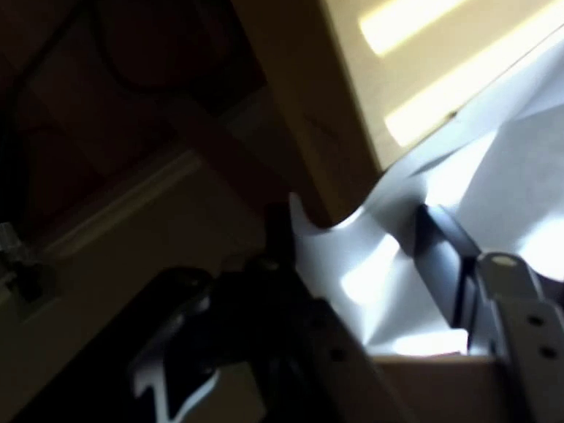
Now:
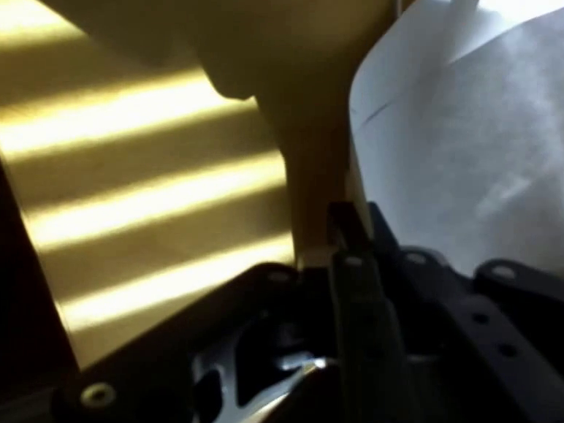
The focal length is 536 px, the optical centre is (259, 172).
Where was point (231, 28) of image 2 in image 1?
out of view
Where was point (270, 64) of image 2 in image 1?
out of view
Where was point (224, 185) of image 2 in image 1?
out of view
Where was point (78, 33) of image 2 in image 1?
out of view
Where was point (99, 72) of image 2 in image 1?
out of view
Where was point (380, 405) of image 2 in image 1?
on the gripper
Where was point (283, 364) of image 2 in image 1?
moved
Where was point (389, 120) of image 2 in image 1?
out of view
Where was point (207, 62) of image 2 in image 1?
out of view
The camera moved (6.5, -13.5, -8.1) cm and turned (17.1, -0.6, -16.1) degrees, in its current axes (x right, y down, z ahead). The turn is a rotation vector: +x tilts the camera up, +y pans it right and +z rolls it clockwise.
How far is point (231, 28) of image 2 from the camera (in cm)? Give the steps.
In image 1: out of view, so can't triangulate
Estimated depth: about 15.4 cm
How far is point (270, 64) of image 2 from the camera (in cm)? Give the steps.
In image 1: out of view, so can't triangulate
Estimated depth: about 16.1 cm
